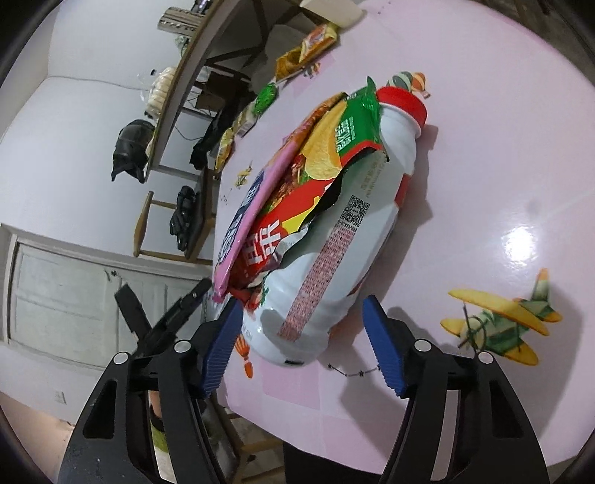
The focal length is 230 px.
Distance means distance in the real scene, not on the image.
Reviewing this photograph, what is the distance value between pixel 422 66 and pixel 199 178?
3.650ft

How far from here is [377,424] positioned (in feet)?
0.388

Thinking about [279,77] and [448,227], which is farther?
[279,77]

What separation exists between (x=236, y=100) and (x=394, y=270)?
3.889 feet

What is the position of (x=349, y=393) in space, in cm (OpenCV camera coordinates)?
(3.4, 11.2, 14.4)

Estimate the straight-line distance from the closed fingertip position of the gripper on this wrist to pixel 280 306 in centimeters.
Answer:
1.6

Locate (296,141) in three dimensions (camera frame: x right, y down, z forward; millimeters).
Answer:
(-5, -68, 139)

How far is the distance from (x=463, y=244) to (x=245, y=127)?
47.2cm

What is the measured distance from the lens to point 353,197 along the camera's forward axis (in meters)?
0.115

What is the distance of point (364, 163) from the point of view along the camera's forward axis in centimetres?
11.2

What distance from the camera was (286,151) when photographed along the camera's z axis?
138 mm

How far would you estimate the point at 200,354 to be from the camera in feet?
0.235

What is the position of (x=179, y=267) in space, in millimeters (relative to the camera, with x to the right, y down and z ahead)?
(-924, 170, 1509)

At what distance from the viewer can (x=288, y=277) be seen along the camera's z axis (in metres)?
0.121

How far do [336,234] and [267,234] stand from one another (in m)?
0.038

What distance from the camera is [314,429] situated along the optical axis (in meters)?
0.158

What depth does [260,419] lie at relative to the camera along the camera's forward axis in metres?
0.221

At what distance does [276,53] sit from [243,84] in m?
0.271

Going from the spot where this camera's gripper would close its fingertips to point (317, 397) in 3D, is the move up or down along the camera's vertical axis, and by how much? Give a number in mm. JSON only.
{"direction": "down", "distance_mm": 95}

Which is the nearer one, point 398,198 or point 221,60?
point 398,198

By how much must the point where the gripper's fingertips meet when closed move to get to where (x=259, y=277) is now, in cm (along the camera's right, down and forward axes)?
(-2.7, -1.8, 0.3)

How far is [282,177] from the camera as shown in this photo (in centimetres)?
13.6

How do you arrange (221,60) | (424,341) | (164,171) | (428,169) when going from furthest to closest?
(221,60) > (164,171) > (428,169) > (424,341)

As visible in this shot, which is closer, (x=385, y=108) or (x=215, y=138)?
(x=385, y=108)

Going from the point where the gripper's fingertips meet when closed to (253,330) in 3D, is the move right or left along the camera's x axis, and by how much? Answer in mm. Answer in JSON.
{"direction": "left", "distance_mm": 31}

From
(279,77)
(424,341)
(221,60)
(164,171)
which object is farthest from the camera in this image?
(221,60)

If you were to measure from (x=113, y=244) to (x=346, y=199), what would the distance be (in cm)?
158.8
